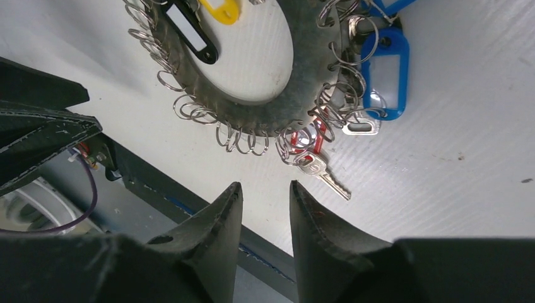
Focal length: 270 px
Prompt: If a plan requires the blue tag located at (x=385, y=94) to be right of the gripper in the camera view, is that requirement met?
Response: Yes.

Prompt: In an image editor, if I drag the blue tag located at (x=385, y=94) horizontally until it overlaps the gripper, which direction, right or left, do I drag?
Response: Left.

